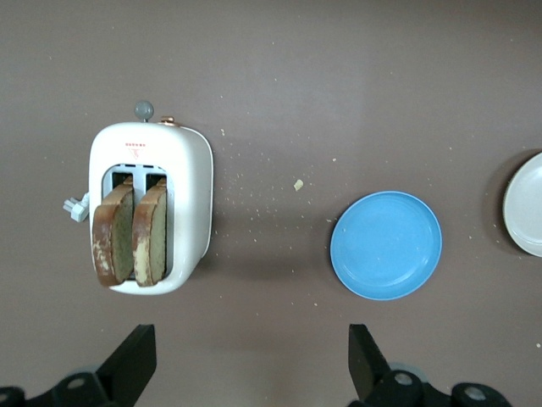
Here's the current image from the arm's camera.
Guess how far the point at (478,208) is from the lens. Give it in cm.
Estimated at 59.0 cm.
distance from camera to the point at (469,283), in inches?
I'd say 24.2 in.
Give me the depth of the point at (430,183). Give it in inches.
Somewhere near 22.8 in.
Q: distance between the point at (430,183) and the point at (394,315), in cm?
25.5 cm
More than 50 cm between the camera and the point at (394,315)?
Yes.
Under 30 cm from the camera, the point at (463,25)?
No.
